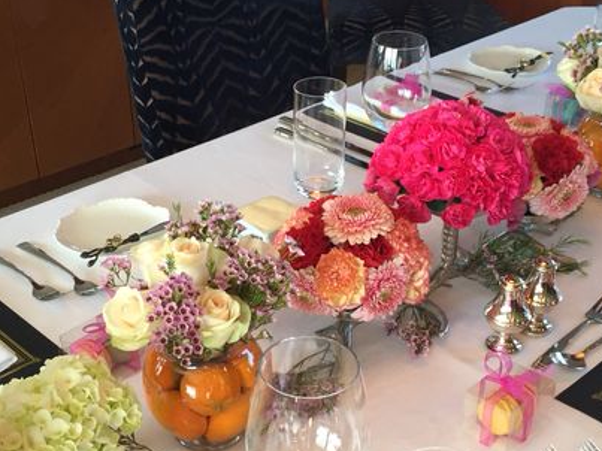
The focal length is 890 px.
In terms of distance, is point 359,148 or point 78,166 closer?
point 359,148

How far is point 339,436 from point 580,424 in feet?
1.24

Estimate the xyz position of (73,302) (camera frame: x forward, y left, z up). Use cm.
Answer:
(116, 30, -10)

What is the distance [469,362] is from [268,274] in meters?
0.33

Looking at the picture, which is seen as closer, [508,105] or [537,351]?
[537,351]

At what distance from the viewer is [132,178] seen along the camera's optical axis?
1469 millimetres

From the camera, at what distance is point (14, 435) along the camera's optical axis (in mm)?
755

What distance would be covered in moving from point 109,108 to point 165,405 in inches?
95.1

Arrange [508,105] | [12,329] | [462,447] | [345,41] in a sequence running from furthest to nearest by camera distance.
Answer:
[345,41], [508,105], [12,329], [462,447]

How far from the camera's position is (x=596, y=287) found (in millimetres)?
1204

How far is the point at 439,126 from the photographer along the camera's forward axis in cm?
105

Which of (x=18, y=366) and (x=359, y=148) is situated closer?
(x=18, y=366)

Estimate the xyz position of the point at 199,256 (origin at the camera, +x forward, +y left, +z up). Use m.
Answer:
(0.85, 0.10, -0.03)

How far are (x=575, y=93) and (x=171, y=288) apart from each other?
2.71ft

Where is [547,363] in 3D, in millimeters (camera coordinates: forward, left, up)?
(1051, -293, -164)

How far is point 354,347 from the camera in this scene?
3.57ft

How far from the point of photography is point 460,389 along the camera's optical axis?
1.02 meters

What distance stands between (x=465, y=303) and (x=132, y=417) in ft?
1.70

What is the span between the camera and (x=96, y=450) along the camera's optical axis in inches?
30.6

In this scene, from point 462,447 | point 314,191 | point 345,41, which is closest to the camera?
point 462,447

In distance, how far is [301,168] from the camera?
1414mm

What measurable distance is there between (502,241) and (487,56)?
76 centimetres

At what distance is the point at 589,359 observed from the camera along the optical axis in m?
1.07
